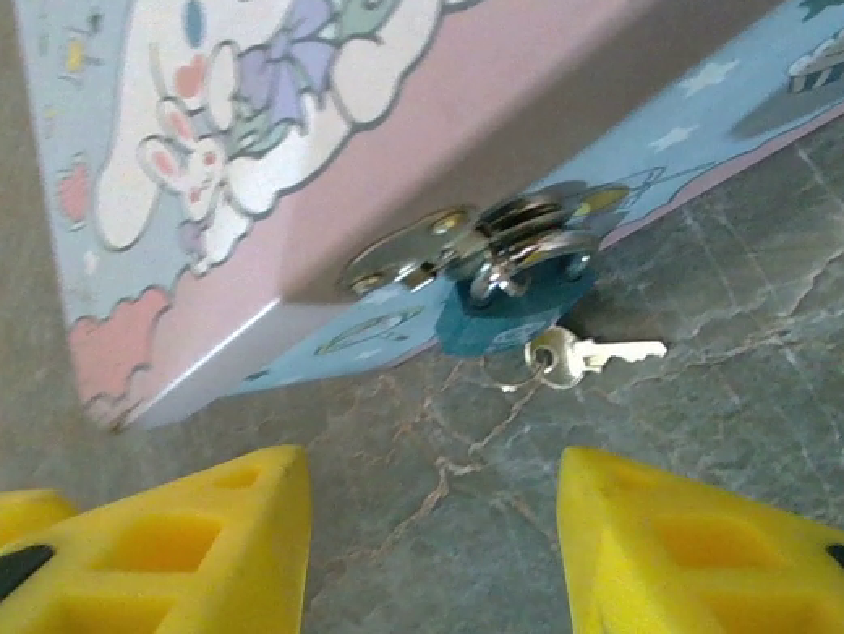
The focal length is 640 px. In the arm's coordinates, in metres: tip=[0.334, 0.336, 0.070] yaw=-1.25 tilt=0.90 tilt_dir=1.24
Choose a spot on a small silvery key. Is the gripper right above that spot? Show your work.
Small silvery key: at (587, 355)
Spot straight below the gripper: (610, 418)
Offset right in the image ≈ -0.004 m
Offset up in the image ≈ 0.013 m
Image right, in the arm's axes = (cos(yaw), sin(yaw)) = (cos(-1.25), sin(-1.25)) = (0.315, -0.949)
Image up, in the arm's axes = (-sin(yaw), cos(yaw)) = (0.949, 0.315)
Move = offset right * image right + offset up * image up = -0.004 * (0.315, -0.949) + 0.013 * (0.949, 0.315) = (0.011, 0.008) m
New position = tip + move = (0.334, 0.336) + (0.011, 0.008) = (0.345, 0.344) m
Distance to move = sqrt(0.011^2 + 0.008^2) = 0.014 m
Lined up (within 0.02 m)? 0.014 < 0.02, so yes
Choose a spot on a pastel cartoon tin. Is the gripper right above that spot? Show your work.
Pastel cartoon tin: at (396, 34)
Spot straight below the gripper: (610, 418)
Offset right in the image ≈ 0.019 m (measured in the arm's xy plane; from this camera angle, the point appears left of the landing spot)
Offset up in the image ≈ 0.056 m
Image right, in the arm's axes = (cos(yaw), sin(yaw)) = (cos(-1.25), sin(-1.25)) = (0.315, -0.949)
Image up, in the arm's axes = (-sin(yaw), cos(yaw)) = (0.949, 0.315)
Move = offset right * image right + offset up * image up = 0.019 * (0.315, -0.949) + 0.056 * (0.949, 0.315) = (0.059, 0.000) m
New position = tip + move = (0.334, 0.336) + (0.059, 0.000) = (0.393, 0.336) m
Distance to move = sqrt(0.059^2 + 0.000^2) = 0.059 m
Lined up (within 0.02 m)? 0.059 >= 0.02, so no
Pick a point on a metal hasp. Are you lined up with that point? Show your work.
Metal hasp: at (436, 245)
Spot straight below the gripper: (610, 418)
Offset right in the image ≈ 0.009 m (measured in the arm's xy plane; from this camera angle, the point appears left of the landing spot)
Offset up in the image ≈ 0.035 m
Image right, in the arm's axes = (cos(yaw), sin(yaw)) = (cos(-1.25), sin(-1.25)) = (0.315, -0.949)
Image up, in the arm's axes = (-sin(yaw), cos(yaw)) = (0.949, 0.315)
Move = offset right * image right + offset up * image up = 0.009 * (0.315, -0.949) + 0.035 * (0.949, 0.315) = (0.036, 0.002) m
New position = tip + move = (0.334, 0.336) + (0.036, 0.002) = (0.370, 0.338) m
Distance to move = sqrt(0.036^2 + 0.002^2) = 0.036 m
Lined up (within 0.02 m)? 0.036 >= 0.02, so no
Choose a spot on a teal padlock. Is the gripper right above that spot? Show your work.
Teal padlock: at (504, 317)
Spot straight below the gripper: (610, 418)
Offset right in the image ≈ -0.002 m
Offset up in the image ≈ 0.023 m
Image right, in the arm's axes = (cos(yaw), sin(yaw)) = (cos(-1.25), sin(-1.25)) = (0.315, -0.949)
Image up, in the arm's axes = (-sin(yaw), cos(yaw)) = (0.949, 0.315)
Move = offset right * image right + offset up * image up = -0.002 * (0.315, -0.949) + 0.023 * (0.949, 0.315) = (0.021, 0.009) m
New position = tip + move = (0.334, 0.336) + (0.021, 0.009) = (0.355, 0.345) m
Distance to move = sqrt(0.021^2 + 0.009^2) = 0.023 m
Lined up (within 0.02 m)? 0.023 >= 0.02, so no
